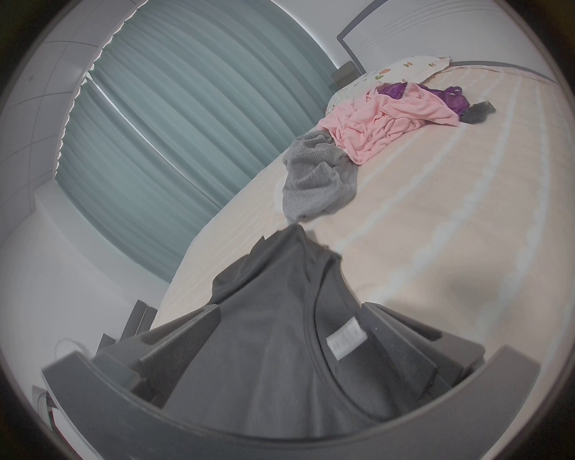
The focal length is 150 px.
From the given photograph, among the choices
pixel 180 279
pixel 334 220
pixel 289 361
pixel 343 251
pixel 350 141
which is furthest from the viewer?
pixel 180 279

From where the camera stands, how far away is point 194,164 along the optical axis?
1237 millimetres

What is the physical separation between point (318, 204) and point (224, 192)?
4.596 feet

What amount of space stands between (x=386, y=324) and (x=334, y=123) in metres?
0.346

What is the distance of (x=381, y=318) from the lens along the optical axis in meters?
0.067

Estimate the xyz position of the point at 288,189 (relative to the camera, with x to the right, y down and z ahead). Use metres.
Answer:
(0.001, -0.078, 0.295)

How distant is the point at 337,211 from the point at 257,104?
1.359 meters

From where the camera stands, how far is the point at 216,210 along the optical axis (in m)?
1.529

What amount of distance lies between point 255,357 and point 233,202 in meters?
1.014

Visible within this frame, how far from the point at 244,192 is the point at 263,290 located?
2.911 ft

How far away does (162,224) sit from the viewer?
5.030ft

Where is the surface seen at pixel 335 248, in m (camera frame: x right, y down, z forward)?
(0.060, 0.023, 0.188)

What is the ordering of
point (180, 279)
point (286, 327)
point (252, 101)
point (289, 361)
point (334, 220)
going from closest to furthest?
point (289, 361), point (286, 327), point (334, 220), point (180, 279), point (252, 101)

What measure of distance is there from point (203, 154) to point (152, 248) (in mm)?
1487

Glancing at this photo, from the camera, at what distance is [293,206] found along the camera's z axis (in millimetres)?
268

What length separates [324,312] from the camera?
13.9cm

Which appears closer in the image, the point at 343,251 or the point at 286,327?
the point at 286,327

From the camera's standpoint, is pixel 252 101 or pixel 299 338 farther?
pixel 252 101

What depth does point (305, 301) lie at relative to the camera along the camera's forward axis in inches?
6.23

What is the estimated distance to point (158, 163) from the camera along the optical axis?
116.5 centimetres

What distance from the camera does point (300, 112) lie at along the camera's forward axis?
117.1 centimetres

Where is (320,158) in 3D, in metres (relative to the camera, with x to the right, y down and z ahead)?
(0.054, -0.117, 0.240)

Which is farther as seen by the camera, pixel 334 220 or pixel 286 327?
pixel 334 220
